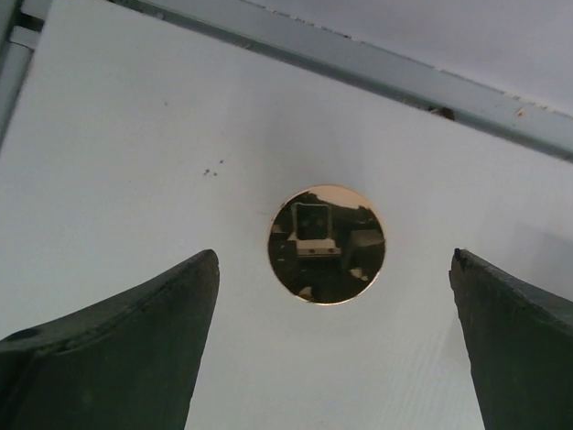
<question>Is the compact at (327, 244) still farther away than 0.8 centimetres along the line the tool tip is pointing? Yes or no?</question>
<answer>Yes.</answer>
